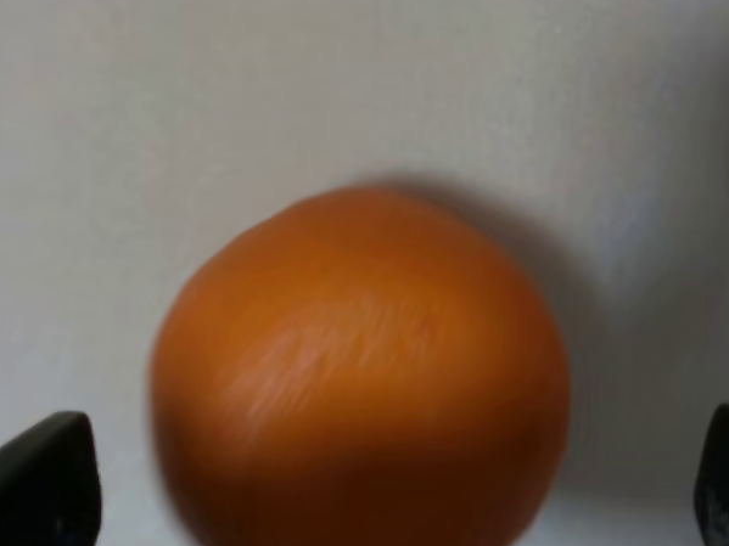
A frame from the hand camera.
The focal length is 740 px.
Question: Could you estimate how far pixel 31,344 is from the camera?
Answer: ~15.6 centimetres

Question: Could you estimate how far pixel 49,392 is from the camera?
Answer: ~15.8 centimetres

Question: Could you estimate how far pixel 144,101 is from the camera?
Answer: ~14.6 centimetres

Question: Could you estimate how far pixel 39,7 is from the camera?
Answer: ~14.5 centimetres

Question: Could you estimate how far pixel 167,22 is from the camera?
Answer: ~14.4 centimetres

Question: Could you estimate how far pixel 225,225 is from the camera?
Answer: ~14.9 centimetres

